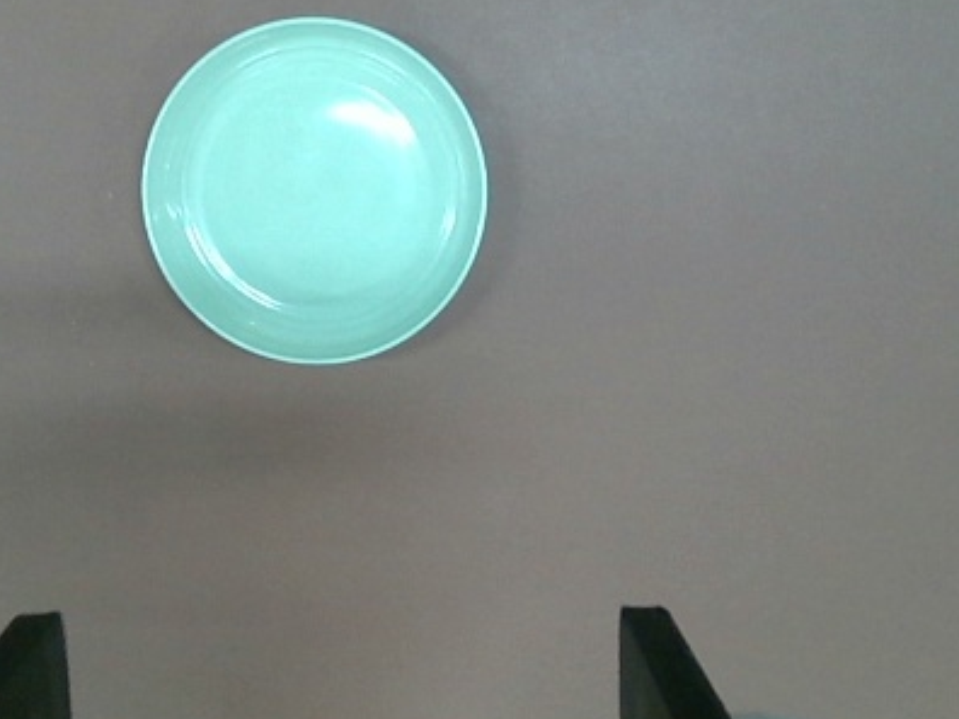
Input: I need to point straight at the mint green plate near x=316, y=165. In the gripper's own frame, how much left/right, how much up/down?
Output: left 1.5 inches, up 3.3 inches
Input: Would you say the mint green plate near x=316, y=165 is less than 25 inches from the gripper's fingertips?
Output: yes
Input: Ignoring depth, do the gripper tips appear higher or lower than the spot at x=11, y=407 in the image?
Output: lower
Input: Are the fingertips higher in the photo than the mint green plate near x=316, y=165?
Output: no
